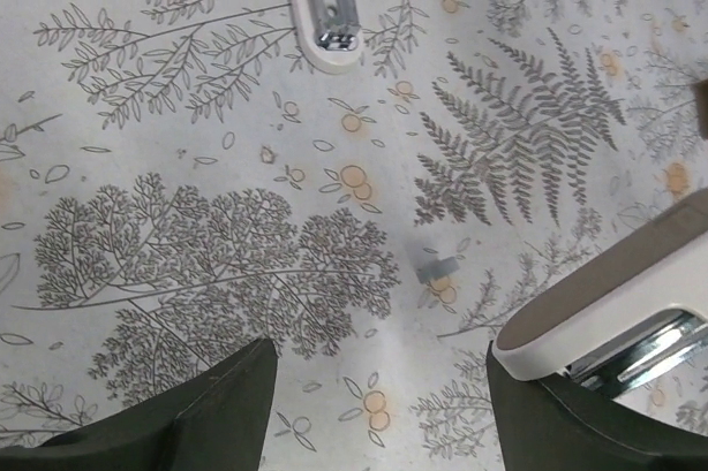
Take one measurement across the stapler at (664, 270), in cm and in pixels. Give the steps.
True size ≈ 2.8 cm
Edges: (649, 222), (692, 354)
Apparent size = sqrt((692 - 649)^2 + (354 - 222)^2) = 139 px
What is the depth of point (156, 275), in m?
0.18
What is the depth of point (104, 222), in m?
0.17
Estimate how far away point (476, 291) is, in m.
0.23
